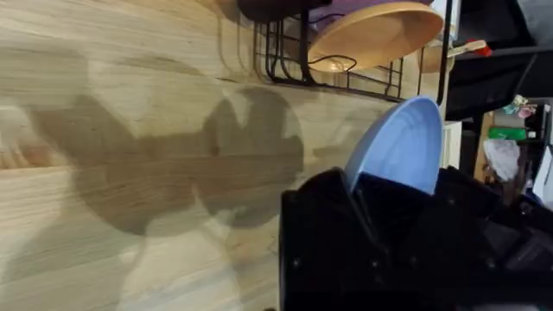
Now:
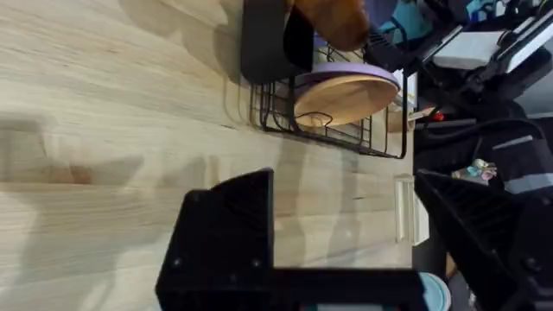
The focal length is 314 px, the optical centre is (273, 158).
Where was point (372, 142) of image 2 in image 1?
[402, 87]
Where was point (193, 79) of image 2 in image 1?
[176, 20]
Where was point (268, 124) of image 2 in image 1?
[276, 73]
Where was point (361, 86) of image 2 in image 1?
[396, 20]
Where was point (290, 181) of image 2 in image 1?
[305, 140]
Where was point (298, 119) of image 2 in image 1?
[314, 65]
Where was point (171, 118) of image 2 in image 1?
[150, 74]
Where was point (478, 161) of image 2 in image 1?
[516, 98]
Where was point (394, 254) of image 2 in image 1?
hidden
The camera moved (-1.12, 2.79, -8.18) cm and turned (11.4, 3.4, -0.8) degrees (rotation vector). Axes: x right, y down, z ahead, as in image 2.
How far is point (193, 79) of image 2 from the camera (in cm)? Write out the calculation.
Match in image 1: (176, 20)
Lens distortion: small
Corrected for the turn = (176, 20) rotated by (-11.4, -3.4, 0.8) degrees = (164, 86)
Disparity in x = 164 - 193 = -29 px
Pixels from centre = 164 - 273 = -109 px
Depth = (focal length * move right - pixels from centre * move ahead) / disparity = (314 * (-1.12) - (-109) * (-8.18)) / (-29) = (-351.68 - 891.62) / (-29) = -1243.3 / (-29) = 42.9 cm
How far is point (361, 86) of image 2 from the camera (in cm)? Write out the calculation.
Match in image 1: (396, 20)
Lens distortion: small
Corrected for the turn = (396, 20) rotated by (-11.4, -3.4, 0.8) degrees = (369, 93)
Disparity in x = 369 - 361 = 8 px, too small to triangulate
Depth ≈ 51.7 cm
